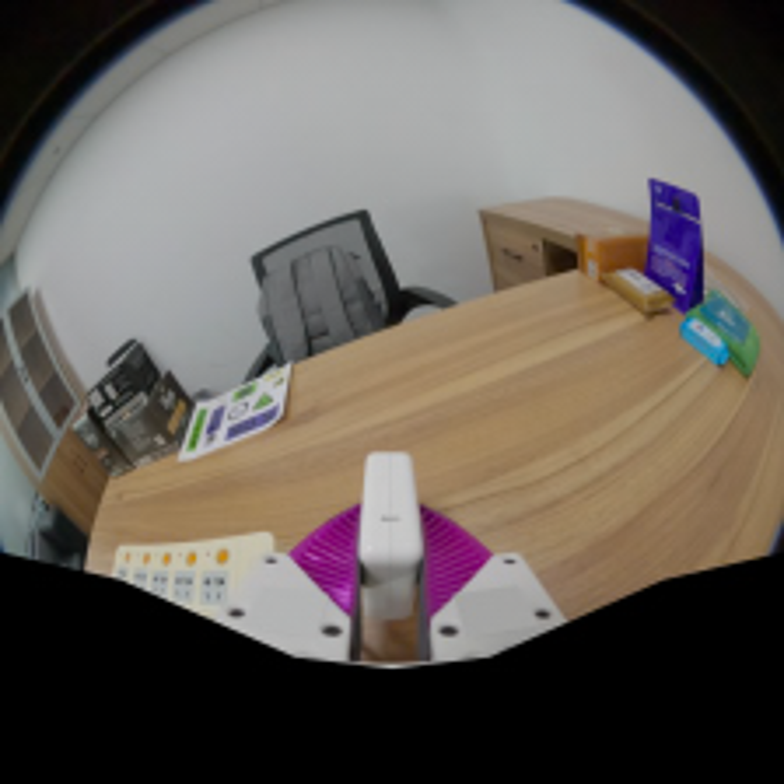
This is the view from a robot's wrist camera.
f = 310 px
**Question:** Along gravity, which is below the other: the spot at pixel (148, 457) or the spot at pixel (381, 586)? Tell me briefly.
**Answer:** The spot at pixel (148, 457) is lower.

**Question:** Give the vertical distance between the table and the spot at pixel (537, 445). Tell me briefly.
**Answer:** Its height is 0.0 cm.

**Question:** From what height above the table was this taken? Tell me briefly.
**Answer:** It's 20.6 cm up.

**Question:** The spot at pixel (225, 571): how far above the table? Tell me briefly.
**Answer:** Its height is 3.4 cm.

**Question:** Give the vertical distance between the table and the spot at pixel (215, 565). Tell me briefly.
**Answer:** Its height is 3.3 cm.

